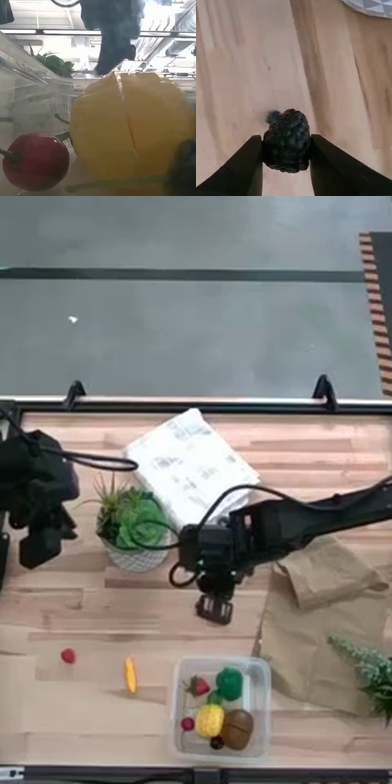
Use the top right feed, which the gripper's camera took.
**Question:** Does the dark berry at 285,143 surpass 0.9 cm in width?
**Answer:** Yes

